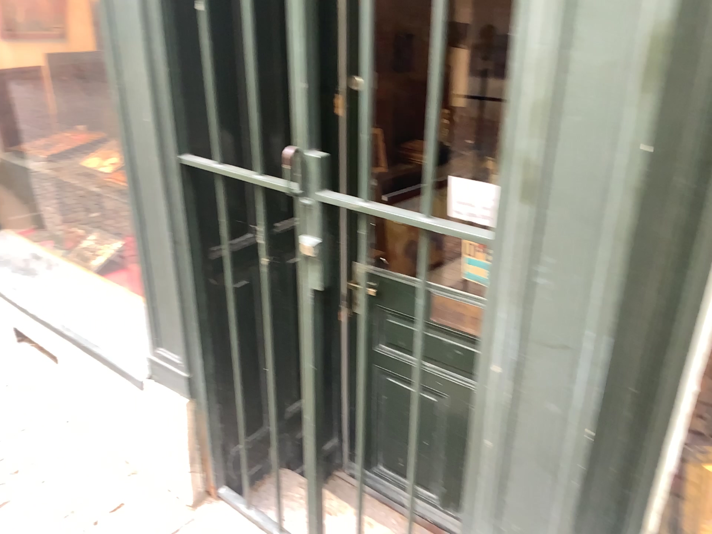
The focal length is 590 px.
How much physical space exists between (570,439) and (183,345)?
106 cm

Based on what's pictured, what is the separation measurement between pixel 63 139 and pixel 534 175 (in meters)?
2.50

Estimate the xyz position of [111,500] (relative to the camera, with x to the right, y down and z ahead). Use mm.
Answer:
(-740, 723, 1835)

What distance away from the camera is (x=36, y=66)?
2.74 metres

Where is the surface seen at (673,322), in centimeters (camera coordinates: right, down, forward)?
(51, 9, 94)

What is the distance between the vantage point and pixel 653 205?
2.79 ft

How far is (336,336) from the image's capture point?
218cm

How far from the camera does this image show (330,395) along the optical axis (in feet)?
7.59

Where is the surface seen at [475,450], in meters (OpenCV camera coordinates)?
(0.23, 0.34, 1.08)

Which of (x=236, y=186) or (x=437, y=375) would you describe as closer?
(x=236, y=186)

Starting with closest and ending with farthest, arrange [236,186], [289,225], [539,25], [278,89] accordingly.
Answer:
[539,25]
[278,89]
[236,186]
[289,225]

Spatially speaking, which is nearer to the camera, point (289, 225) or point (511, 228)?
point (511, 228)

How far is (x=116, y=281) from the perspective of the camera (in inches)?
95.6

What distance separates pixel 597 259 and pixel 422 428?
1402mm

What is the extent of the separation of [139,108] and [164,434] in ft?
3.15

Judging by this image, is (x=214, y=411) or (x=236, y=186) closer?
(x=236, y=186)

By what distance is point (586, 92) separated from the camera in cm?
77

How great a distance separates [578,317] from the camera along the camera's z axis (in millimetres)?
883

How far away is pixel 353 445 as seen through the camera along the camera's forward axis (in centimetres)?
239

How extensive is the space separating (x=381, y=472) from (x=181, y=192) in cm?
140

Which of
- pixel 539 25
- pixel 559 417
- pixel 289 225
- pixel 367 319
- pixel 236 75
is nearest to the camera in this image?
pixel 539 25

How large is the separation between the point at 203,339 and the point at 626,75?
1.31 metres

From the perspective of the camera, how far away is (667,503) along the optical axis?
1.17 m
